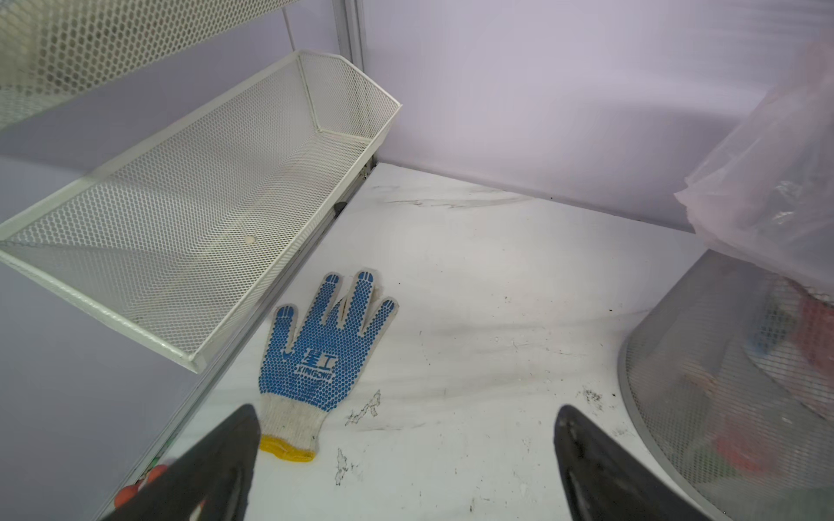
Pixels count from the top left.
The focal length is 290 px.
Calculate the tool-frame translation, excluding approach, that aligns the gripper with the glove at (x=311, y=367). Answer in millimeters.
left by 114 millimeters; down by 182 millimeters
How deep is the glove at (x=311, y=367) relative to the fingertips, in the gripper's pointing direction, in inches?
7.8 inches
